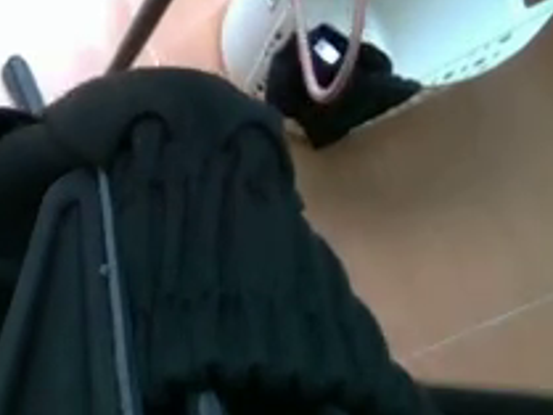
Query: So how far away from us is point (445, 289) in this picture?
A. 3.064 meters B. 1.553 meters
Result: B
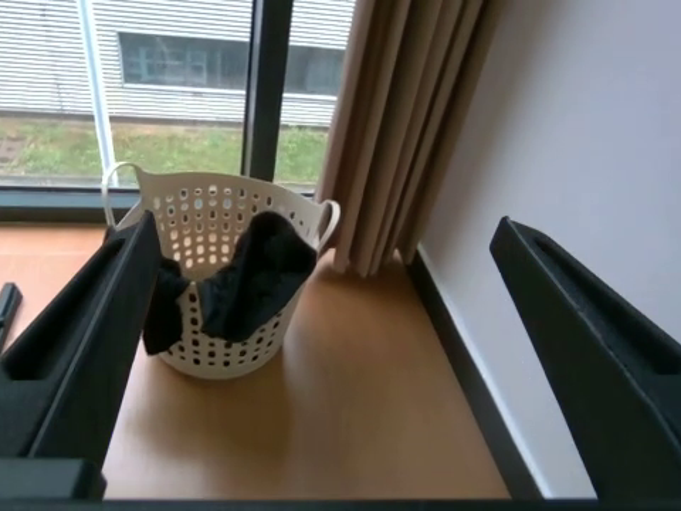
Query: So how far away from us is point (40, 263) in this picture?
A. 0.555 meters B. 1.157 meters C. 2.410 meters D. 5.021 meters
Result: B
